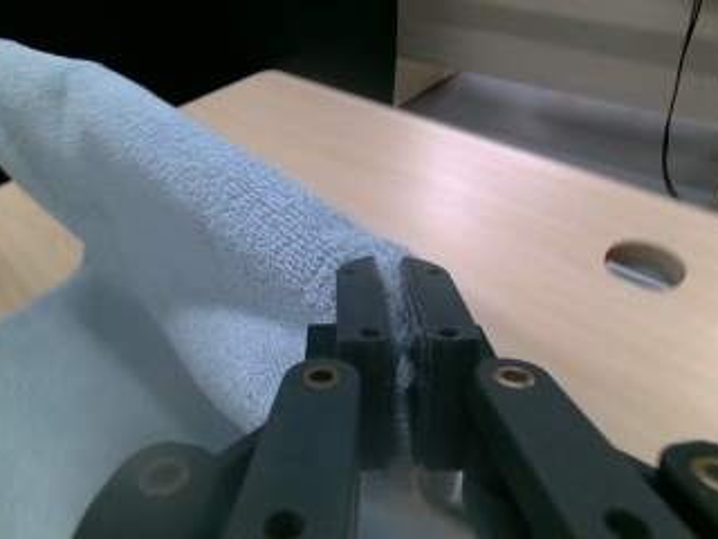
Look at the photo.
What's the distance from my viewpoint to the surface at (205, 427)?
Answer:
27.5 cm
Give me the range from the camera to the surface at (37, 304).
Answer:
37.1 cm
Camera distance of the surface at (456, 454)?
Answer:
7.8 cm
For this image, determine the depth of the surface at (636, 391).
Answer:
26.9 cm
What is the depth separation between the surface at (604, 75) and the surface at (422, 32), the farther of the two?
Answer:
31.7 cm
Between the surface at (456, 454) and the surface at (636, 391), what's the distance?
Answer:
23.7 cm
